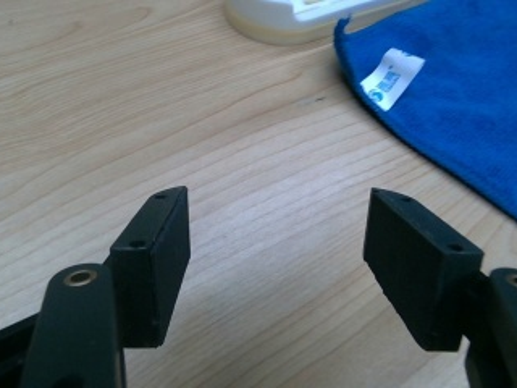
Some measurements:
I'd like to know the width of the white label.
1.8 cm.
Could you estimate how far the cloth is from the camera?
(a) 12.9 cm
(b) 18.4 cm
b
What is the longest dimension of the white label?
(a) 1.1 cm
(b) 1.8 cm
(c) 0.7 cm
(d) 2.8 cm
d
